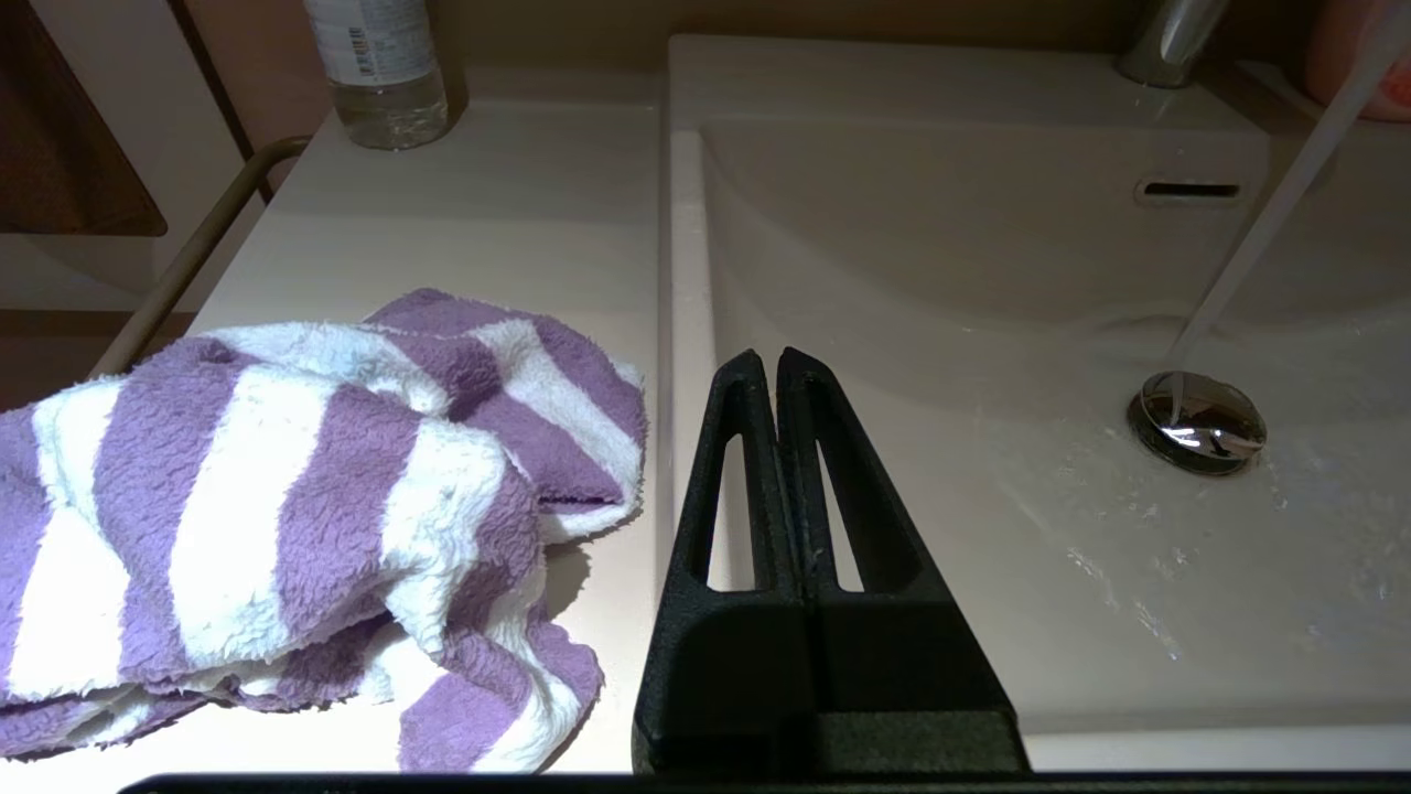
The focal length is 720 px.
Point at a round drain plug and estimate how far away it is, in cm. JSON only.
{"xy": [1198, 421], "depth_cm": 37.7}
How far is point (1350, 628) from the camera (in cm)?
31.0
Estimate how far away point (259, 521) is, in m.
0.176
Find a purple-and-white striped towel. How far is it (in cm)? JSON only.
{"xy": [299, 507], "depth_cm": 17.8}
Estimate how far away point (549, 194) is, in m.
0.417
